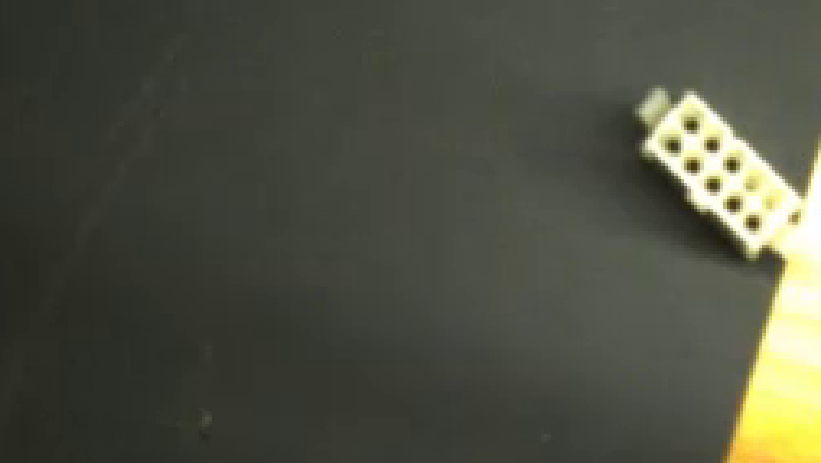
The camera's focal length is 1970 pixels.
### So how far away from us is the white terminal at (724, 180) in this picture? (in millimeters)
261 mm

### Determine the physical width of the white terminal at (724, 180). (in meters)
0.011 m

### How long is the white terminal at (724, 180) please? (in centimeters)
2.8 cm

